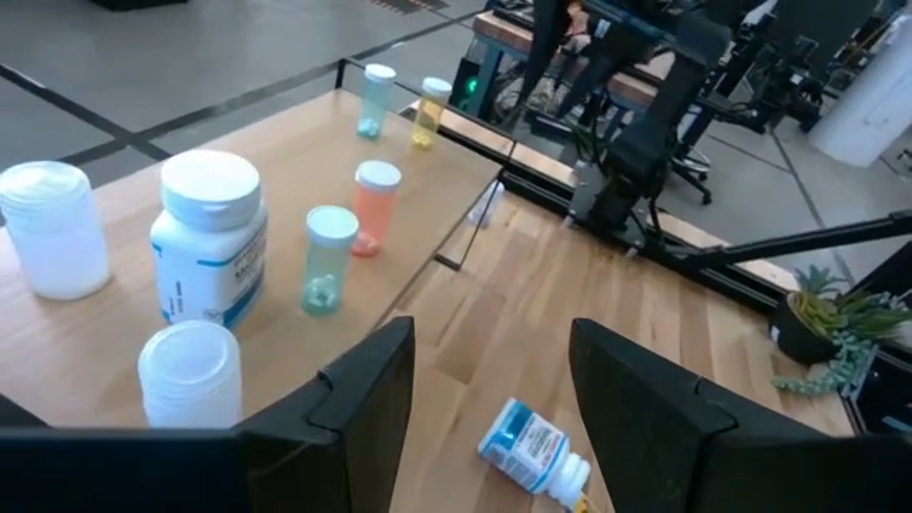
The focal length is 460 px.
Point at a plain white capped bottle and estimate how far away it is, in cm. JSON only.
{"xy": [53, 230], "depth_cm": 19.7}
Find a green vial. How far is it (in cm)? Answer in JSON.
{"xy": [329, 257], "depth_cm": 23.8}
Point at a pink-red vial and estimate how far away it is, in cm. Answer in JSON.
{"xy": [374, 207], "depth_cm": 28.9}
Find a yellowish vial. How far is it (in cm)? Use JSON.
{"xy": [435, 109], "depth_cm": 42.9}
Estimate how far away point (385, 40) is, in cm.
356.3
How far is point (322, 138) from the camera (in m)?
0.410
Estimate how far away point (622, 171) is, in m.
0.674
